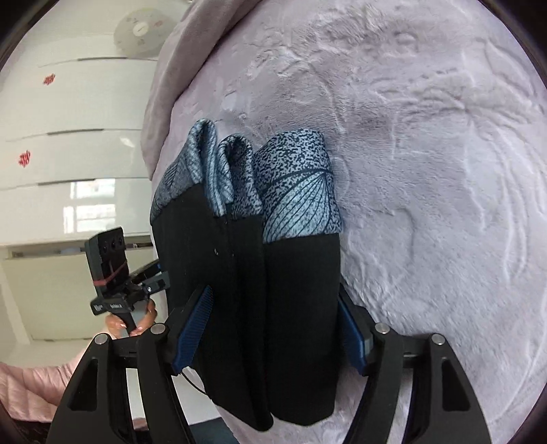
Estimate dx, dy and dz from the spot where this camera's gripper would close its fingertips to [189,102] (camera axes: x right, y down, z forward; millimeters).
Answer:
(-132, -251, 152)

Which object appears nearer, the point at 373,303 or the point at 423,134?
the point at 423,134

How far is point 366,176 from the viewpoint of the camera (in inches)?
3.83

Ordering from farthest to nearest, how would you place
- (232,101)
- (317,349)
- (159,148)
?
(159,148)
(232,101)
(317,349)

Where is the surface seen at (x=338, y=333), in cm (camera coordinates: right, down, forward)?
(3.7, 5.3, 9.8)

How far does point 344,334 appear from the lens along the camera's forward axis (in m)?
0.09

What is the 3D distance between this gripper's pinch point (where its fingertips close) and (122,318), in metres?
0.28

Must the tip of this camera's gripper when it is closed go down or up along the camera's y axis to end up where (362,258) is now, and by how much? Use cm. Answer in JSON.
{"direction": "up", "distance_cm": 2.3}

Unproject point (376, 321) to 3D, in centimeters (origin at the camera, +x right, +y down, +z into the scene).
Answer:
(5.6, 4.6, 9.2)

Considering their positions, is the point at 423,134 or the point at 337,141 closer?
the point at 423,134

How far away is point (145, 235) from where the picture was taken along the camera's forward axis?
3.979 ft

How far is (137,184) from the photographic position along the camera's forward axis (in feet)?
3.71

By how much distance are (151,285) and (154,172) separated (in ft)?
1.54

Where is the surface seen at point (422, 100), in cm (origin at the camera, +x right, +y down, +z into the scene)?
(7.2, -6.1, 6.3)

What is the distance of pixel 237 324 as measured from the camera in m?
0.11

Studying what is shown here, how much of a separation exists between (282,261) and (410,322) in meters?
0.07

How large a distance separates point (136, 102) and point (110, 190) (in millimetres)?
655

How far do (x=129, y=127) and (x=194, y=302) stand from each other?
149.4 centimetres

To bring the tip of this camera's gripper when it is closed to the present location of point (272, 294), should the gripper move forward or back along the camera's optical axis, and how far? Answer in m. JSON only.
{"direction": "back", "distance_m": 0.027}

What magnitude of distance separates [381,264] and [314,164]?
0.06 metres

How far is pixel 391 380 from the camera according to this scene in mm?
45

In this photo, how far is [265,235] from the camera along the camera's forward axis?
0.10 m

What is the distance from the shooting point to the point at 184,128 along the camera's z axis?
292 millimetres

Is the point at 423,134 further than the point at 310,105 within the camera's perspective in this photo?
No

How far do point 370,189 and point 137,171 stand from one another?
1408mm

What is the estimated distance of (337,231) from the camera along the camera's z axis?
101 millimetres

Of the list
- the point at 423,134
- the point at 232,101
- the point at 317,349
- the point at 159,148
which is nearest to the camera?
the point at 423,134
